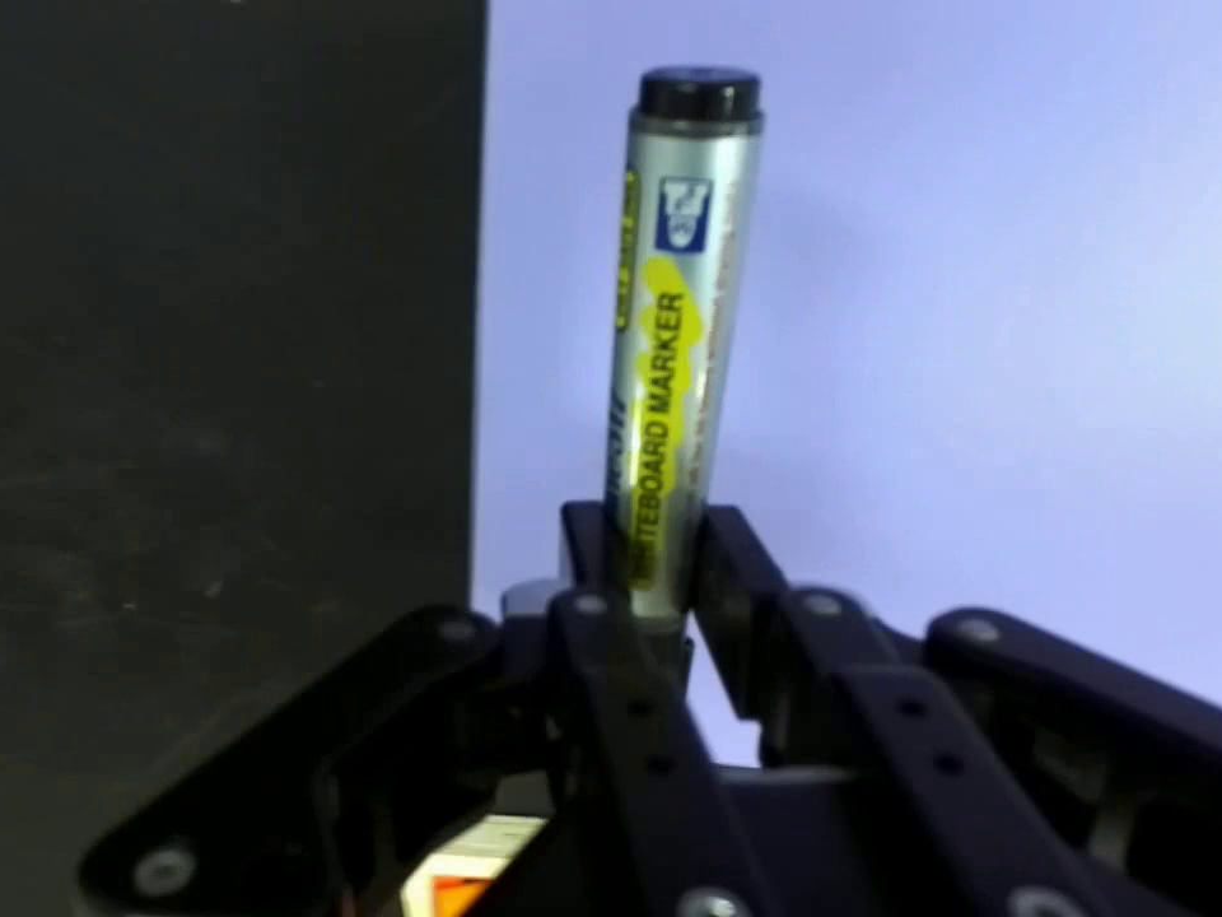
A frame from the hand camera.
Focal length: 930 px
distance from camera to the slim cylindrical whiteboard marker (centimeters)? No need to be exact. Answer in a sentence.

The depth is 14cm.

